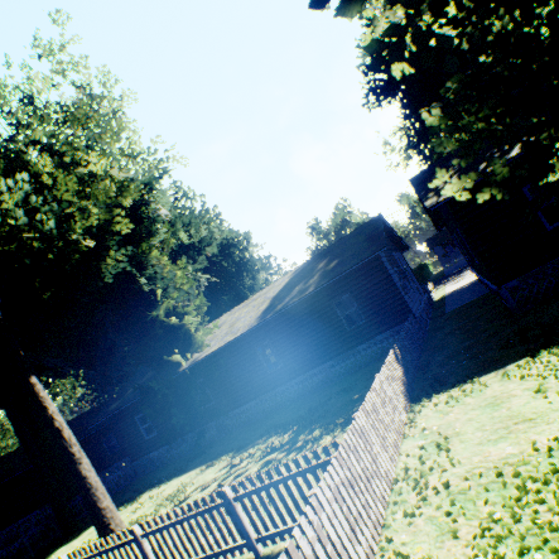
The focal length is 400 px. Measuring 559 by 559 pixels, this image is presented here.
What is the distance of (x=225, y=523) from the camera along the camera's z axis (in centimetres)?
701

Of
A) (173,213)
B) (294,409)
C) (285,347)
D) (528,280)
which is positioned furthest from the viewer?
(173,213)

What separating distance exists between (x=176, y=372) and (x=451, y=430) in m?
17.4

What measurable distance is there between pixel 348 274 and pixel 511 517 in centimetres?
1536

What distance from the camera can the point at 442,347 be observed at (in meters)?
14.7

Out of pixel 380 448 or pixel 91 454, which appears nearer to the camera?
pixel 380 448

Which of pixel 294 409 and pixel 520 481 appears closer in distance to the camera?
pixel 520 481

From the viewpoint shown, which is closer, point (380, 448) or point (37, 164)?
point (380, 448)

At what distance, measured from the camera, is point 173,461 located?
24258mm

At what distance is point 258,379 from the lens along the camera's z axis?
2164 cm

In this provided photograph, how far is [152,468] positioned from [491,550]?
25152mm

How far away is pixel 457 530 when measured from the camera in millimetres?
4666

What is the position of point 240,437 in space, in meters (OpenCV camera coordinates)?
(-1.96, 7.93, 19.50)

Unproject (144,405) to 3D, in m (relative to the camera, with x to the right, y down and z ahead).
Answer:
(-8.44, 7.98, 24.63)

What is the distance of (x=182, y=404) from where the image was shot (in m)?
23.7

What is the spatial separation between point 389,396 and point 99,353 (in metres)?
18.2

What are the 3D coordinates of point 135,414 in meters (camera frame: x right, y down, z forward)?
(-9.17, 8.70, 25.08)

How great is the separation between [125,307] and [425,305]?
1826cm

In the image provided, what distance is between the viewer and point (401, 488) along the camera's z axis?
636 centimetres

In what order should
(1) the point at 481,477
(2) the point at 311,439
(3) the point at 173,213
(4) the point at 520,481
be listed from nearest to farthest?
(4) the point at 520,481 < (1) the point at 481,477 < (2) the point at 311,439 < (3) the point at 173,213

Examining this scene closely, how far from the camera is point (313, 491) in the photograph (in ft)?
15.3

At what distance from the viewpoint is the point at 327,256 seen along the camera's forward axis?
2289 cm

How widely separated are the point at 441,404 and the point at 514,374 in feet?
5.51
